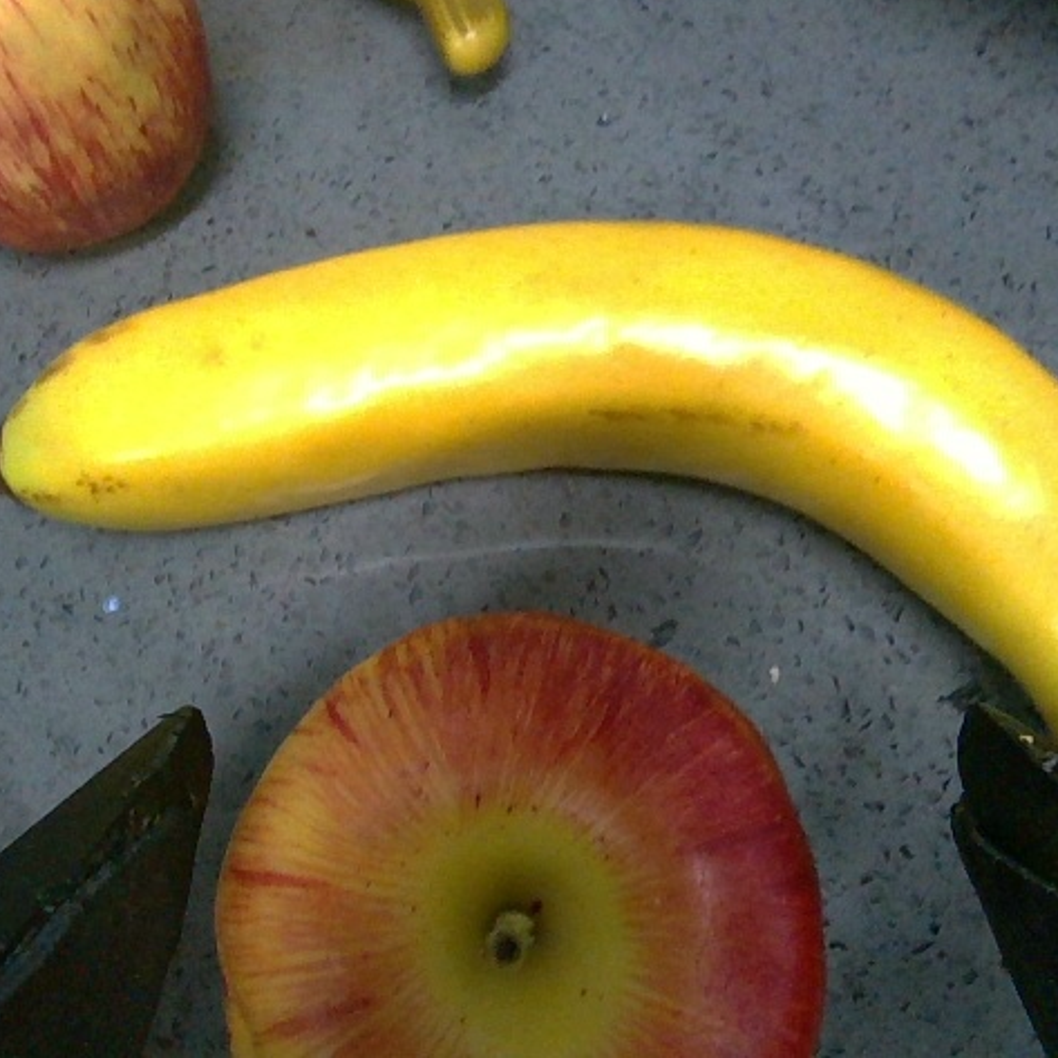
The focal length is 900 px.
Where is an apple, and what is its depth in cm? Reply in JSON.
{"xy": [520, 844], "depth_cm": 8.4}
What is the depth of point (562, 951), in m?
0.08
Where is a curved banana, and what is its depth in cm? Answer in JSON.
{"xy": [779, 370], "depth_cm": 13.1}
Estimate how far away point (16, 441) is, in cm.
14.6
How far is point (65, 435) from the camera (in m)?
0.14
